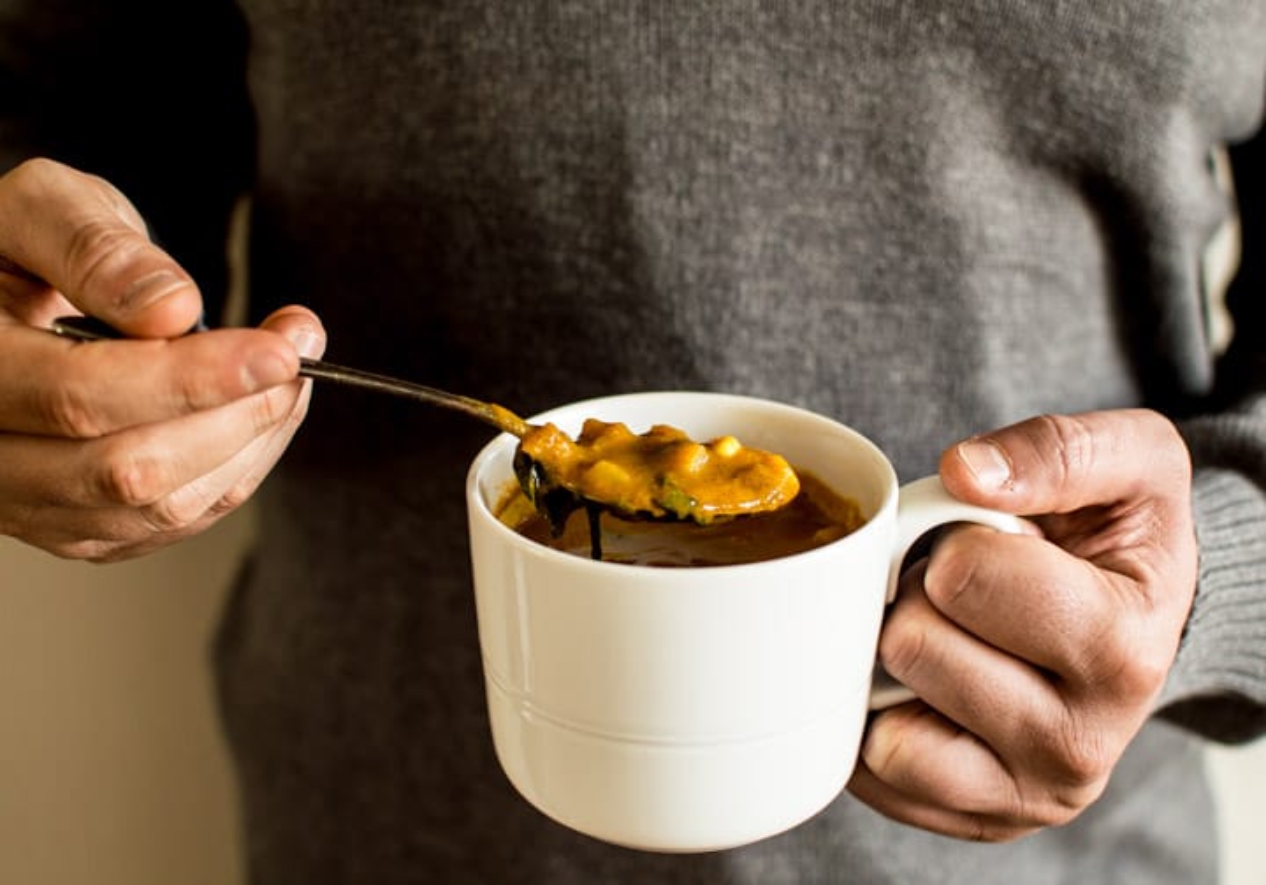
The maximum extent of the spoon handle at pixel (338, 377) is roughly 11.3 centimeters.
In real life, the metal spoon at pixel (547, 438) is about 17.6 centimeters long.
